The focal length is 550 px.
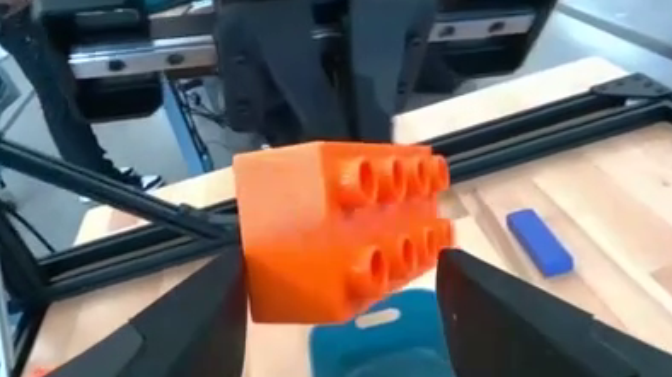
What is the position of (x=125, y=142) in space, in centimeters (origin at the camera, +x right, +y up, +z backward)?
(-109.3, 24.0, -276.6)

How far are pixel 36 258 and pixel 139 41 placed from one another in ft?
1.67

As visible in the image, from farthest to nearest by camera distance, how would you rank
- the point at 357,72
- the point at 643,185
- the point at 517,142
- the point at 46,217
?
the point at 46,217
the point at 517,142
the point at 643,185
the point at 357,72

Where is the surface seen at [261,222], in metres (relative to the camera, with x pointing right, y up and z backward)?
(-0.014, -0.006, -0.102)

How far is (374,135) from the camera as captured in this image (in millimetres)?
171

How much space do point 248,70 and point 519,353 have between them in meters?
0.14

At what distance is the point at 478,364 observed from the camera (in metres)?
0.09

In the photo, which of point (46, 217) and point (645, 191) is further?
point (46, 217)

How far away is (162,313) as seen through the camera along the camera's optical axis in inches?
2.89

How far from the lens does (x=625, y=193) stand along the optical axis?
528 millimetres

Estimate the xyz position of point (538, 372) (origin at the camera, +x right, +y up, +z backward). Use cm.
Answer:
(2.7, -2.4, -7.5)

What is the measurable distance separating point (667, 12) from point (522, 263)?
2.87m

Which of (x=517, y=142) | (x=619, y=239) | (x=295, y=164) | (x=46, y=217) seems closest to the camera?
(x=295, y=164)

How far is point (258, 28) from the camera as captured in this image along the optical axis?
0.18 metres

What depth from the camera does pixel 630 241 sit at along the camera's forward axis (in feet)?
1.57

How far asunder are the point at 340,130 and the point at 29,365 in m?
0.50

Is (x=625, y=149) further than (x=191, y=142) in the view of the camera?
No

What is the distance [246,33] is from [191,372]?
13.5 centimetres

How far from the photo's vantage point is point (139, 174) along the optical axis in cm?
242.8

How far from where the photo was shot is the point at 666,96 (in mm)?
607

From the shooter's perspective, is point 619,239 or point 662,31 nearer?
point 619,239

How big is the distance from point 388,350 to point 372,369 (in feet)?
0.06

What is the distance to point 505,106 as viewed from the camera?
0.69 metres
